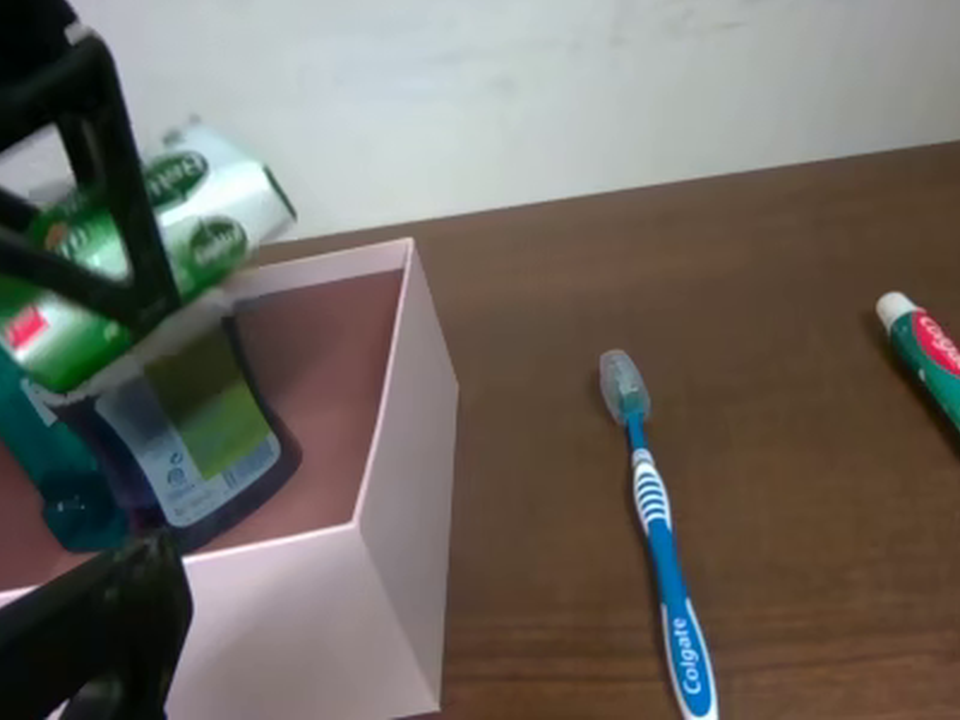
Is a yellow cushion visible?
Nope
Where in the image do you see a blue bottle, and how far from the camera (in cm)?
(162, 445), 32.7cm
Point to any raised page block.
The camera can't see the raised page block from here.
